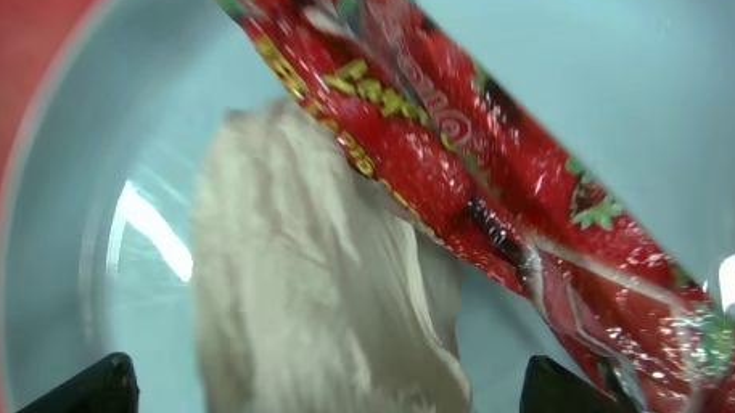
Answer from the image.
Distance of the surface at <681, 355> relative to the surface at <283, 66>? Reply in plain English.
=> The surface at <283, 66> and the surface at <681, 355> sit about 10.2 cm from each other.
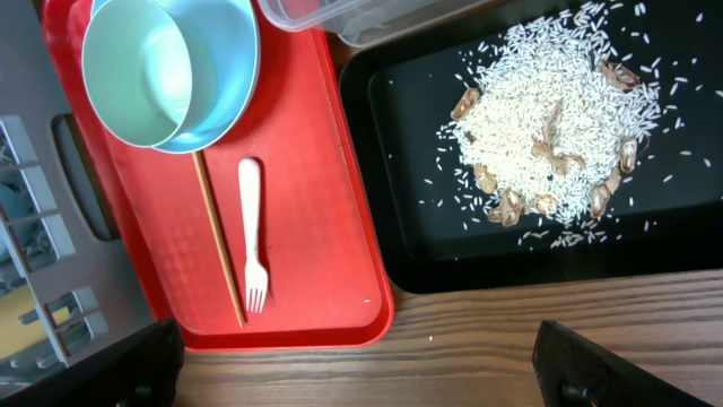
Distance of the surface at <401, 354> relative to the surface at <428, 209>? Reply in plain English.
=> The surface at <428, 209> and the surface at <401, 354> sit about 14.8 cm from each other.
